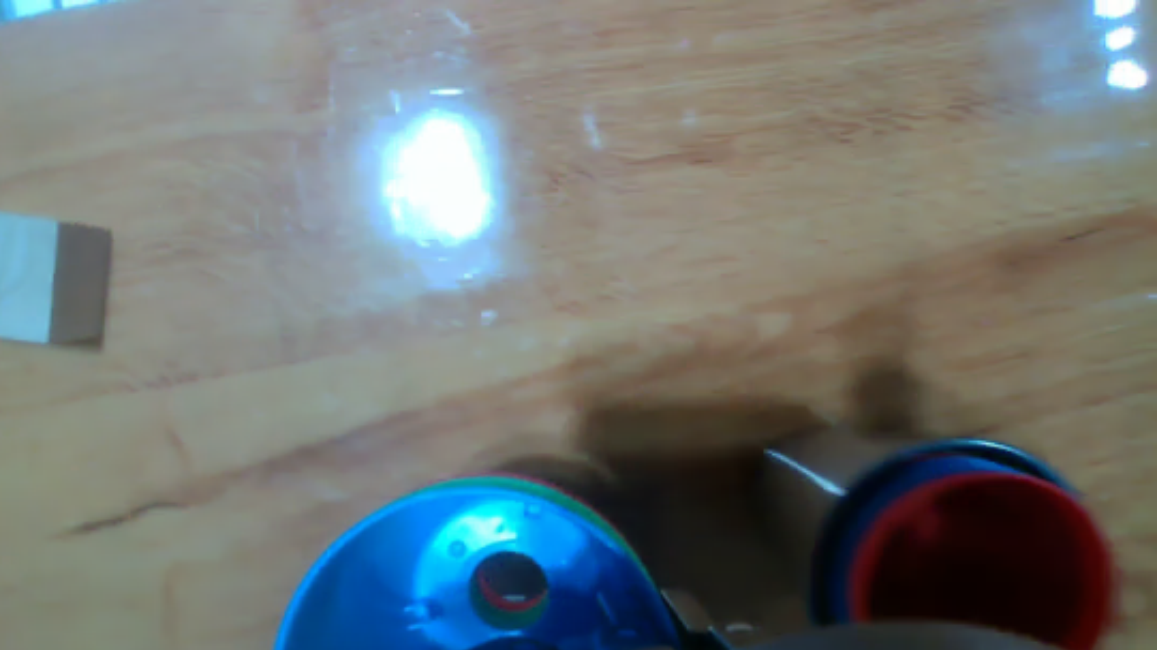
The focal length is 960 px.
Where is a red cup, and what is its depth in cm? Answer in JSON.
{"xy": [982, 554], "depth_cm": 33.9}
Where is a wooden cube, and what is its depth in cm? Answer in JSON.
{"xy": [24, 266], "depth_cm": 37.2}
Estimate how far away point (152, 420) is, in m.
0.431
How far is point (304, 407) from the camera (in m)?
0.430
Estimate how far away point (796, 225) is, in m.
0.419
